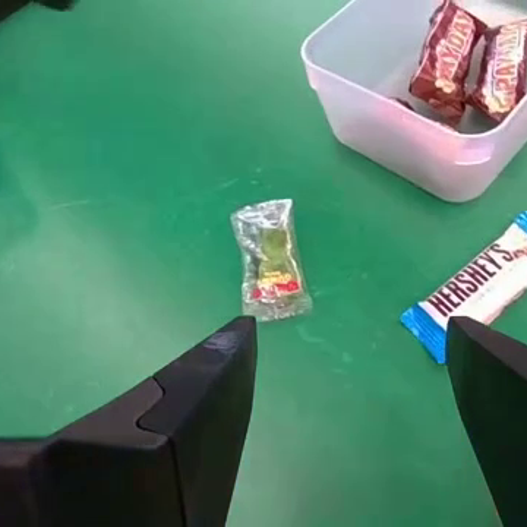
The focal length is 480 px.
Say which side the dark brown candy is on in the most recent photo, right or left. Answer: right
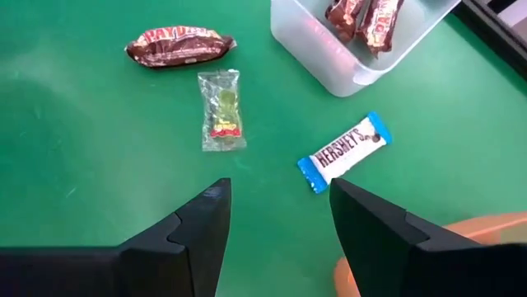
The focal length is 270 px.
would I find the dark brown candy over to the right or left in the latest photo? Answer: left
